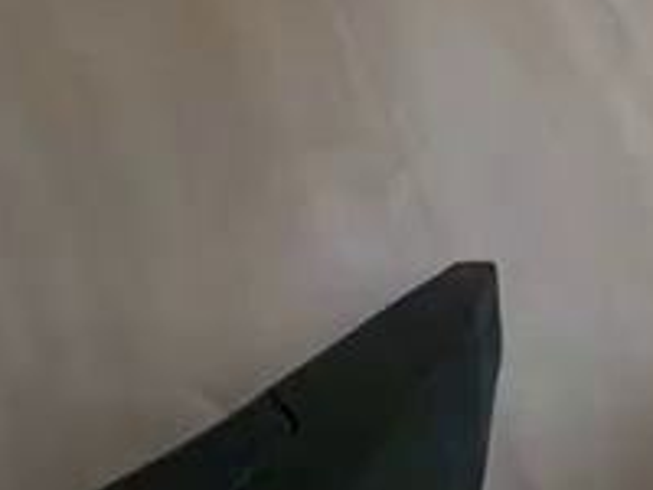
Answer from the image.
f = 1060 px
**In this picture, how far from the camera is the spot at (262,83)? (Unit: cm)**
11.4

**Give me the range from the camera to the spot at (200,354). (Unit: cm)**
10.7

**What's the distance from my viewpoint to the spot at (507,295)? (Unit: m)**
0.112

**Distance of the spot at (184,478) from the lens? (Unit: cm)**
6.9

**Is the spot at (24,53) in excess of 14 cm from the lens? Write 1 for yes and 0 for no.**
0

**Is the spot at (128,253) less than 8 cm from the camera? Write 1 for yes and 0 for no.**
0

